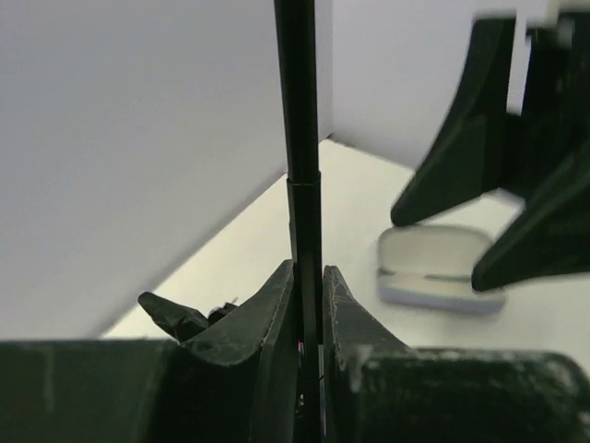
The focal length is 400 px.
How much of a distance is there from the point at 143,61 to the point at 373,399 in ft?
1.743

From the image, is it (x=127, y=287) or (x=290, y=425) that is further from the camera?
(x=127, y=287)

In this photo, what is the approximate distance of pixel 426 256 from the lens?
24.37 inches

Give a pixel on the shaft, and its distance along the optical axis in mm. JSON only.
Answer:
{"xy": [298, 111], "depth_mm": 79}

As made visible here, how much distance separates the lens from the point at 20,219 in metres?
0.445

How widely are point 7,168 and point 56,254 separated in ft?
0.404

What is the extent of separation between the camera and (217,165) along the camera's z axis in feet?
2.188

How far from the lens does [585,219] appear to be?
153 millimetres

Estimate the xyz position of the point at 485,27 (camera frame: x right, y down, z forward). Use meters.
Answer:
(0.098, -0.100, 0.198)

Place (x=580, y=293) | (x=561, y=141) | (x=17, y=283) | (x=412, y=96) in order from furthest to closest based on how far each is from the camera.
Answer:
(x=412, y=96), (x=580, y=293), (x=17, y=283), (x=561, y=141)

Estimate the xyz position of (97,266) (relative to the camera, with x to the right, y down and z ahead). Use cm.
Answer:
(-26.3, 6.0, 55.3)

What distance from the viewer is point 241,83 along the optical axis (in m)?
0.634

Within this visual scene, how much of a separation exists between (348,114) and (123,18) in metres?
0.527

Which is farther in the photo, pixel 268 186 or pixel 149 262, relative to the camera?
pixel 268 186

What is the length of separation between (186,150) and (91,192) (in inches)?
5.82

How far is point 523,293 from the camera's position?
580mm

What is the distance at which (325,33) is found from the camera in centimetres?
75.5

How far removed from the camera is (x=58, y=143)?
445mm
